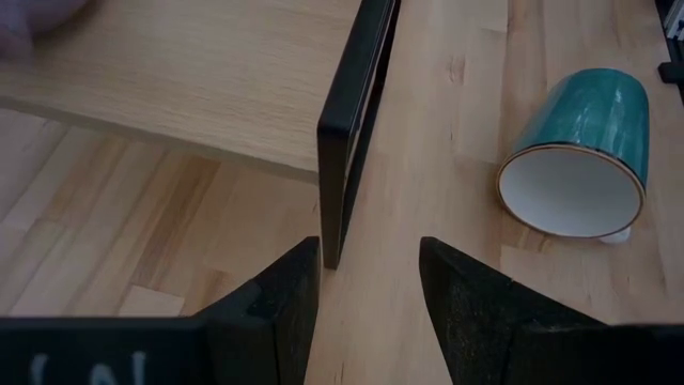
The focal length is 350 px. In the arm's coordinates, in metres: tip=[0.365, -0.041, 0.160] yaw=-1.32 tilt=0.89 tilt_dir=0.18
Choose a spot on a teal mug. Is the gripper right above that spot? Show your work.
Teal mug: at (573, 172)
Spot straight below the gripper: (340, 338)
Gap right in the image ≈ 0.160 m
Gap up in the image ≈ 0.099 m
Image right, in the arm's axes = (cos(yaw), sin(yaw)) = (cos(-1.32), sin(-1.32)) = (0.248, -0.969)
Image up, in the arm's axes = (-sin(yaw), cos(yaw)) = (0.969, 0.248)
Move = gap right × image right + gap up × image up = 0.160 × (0.248, -0.969) + 0.099 × (0.969, 0.248) = (0.136, -0.130) m
New position = tip + move = (0.365, -0.041) + (0.136, -0.130) = (0.501, -0.171) m
Distance to move = √(0.136² + (-0.130)²) = 0.188 m
Lined up (within 0.02 m)? 0.188 ≥ 0.02, so no
